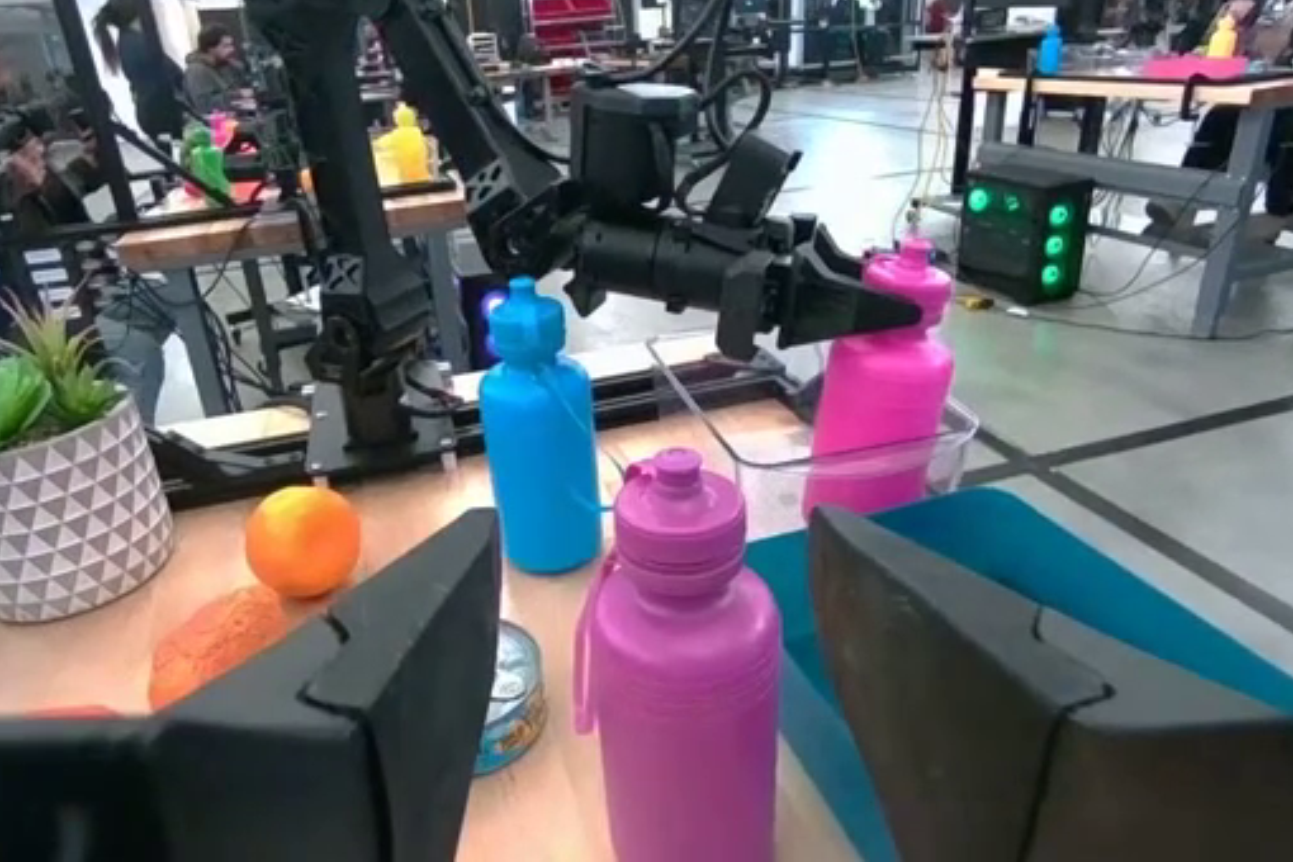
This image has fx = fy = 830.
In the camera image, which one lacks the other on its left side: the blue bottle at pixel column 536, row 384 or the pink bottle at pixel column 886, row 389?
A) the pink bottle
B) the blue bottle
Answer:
B) the blue bottle
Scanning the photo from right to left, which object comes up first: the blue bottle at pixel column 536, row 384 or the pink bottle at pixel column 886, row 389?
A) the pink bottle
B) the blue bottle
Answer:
A) the pink bottle
